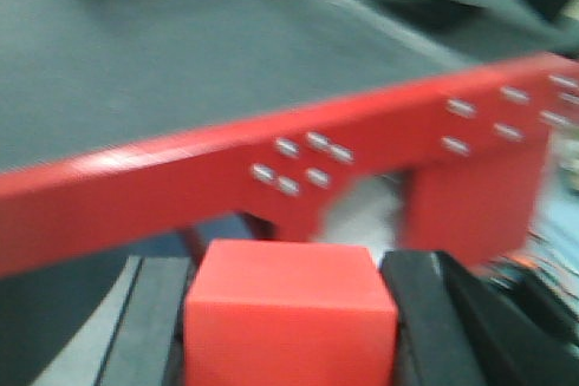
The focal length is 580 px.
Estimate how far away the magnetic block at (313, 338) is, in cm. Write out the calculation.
Actual span ≈ 3.3 cm
Opposite edges: (184, 338), (395, 338)
Span in pixels = 395 - 184 = 211 px
Depth = focal length · actual span / span in pixels = 580 · 3.3 / 211 = 9.1 cm
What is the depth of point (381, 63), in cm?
83.8
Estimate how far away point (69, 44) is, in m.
0.891
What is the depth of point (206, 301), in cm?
9.0
